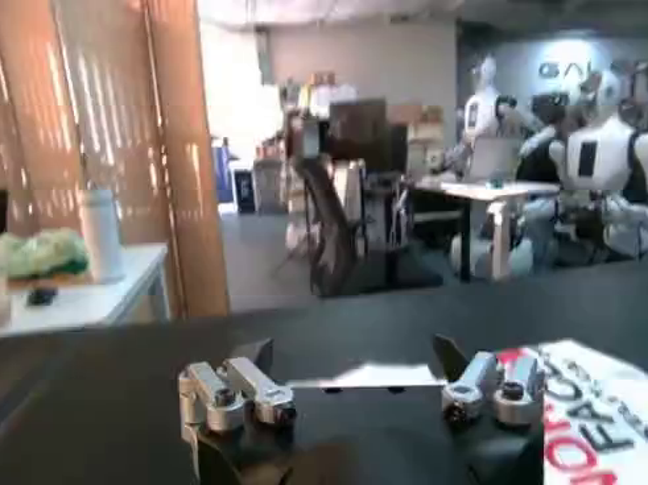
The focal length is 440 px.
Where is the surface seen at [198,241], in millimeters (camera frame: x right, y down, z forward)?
(-677, -3, 2375)

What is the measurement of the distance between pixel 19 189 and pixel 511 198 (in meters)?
2.366

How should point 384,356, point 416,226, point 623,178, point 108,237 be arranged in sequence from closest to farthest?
point 384,356
point 108,237
point 623,178
point 416,226

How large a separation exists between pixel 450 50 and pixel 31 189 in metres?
5.610

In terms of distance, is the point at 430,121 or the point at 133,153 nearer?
the point at 133,153

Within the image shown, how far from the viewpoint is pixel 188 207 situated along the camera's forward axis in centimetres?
236.4

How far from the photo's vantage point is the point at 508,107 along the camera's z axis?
2919mm

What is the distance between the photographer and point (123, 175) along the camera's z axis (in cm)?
218.2

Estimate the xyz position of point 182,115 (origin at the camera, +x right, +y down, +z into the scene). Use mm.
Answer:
(-703, -634, 2184)

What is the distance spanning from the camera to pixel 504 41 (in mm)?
5843

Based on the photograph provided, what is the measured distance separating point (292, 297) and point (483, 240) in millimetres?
1481

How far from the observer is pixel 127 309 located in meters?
0.832

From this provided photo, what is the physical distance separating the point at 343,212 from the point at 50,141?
1455mm

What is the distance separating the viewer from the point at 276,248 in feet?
15.004

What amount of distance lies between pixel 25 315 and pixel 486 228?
3.070 meters

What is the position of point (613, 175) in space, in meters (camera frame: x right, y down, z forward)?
(1.250, -0.288, 1.841)

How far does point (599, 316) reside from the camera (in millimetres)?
569

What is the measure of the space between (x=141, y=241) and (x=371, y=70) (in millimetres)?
4966

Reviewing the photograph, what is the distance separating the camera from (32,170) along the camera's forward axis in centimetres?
223.6

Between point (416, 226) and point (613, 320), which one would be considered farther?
point (416, 226)

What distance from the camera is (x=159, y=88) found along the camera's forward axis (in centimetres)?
229.6

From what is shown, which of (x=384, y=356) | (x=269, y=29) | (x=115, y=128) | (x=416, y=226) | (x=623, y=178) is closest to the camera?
(x=384, y=356)

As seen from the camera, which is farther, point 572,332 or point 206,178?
point 206,178
